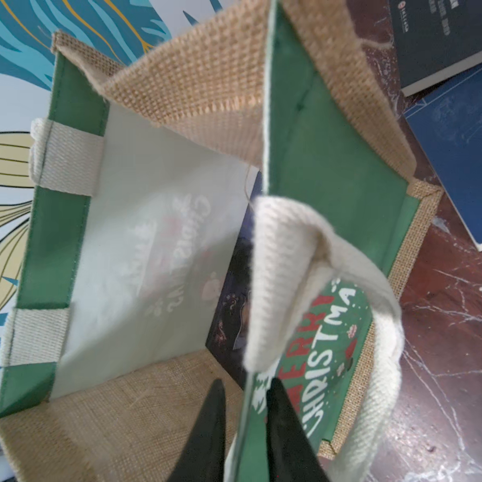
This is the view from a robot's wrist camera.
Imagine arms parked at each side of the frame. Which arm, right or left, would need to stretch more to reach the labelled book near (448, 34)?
left

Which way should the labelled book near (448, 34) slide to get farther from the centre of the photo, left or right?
right

